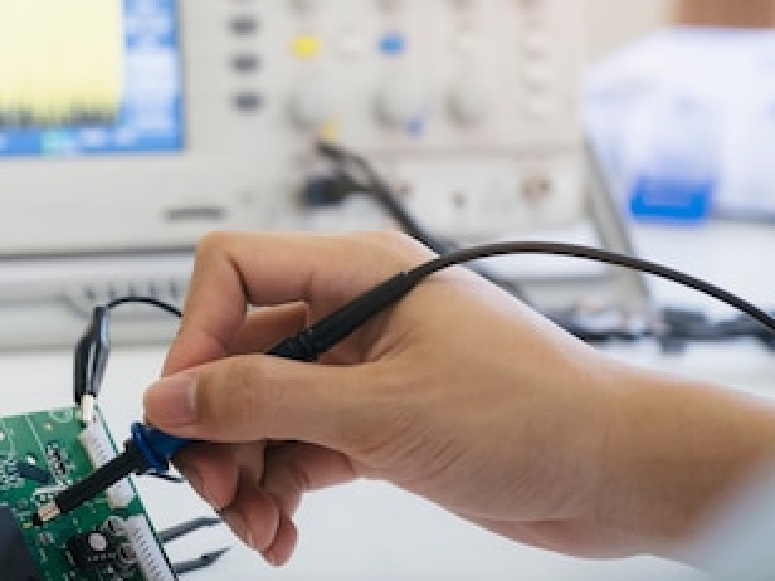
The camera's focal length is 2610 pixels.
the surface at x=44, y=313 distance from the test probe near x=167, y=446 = 29 centimeters
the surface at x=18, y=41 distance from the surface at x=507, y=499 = 36 centimeters
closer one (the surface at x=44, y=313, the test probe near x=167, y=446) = the test probe near x=167, y=446
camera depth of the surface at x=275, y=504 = 67 centimeters
